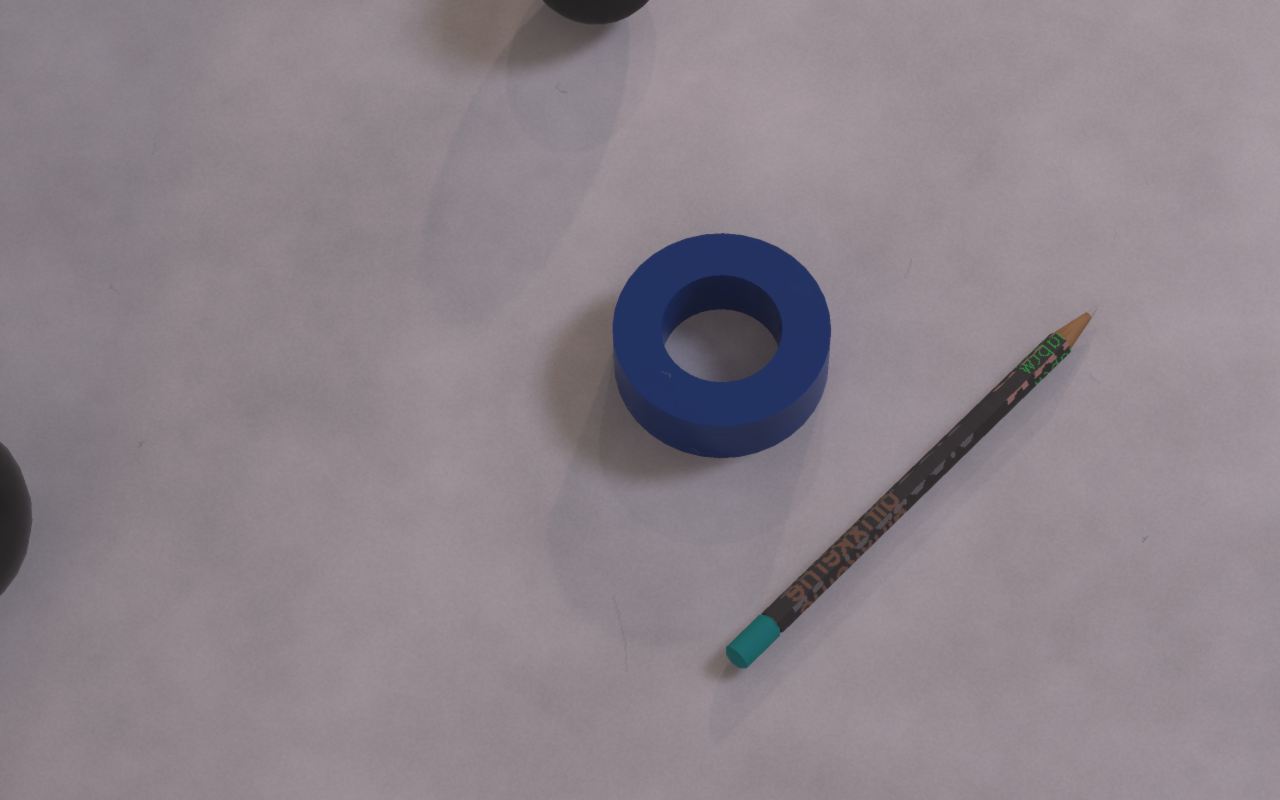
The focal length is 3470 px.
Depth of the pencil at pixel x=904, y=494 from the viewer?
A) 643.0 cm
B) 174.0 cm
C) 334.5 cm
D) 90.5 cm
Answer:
D
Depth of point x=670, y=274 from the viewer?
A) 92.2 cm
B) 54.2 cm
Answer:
A
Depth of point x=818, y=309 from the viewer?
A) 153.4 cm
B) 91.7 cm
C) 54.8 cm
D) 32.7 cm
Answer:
B
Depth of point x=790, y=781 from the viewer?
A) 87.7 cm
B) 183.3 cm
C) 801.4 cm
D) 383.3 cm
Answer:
A
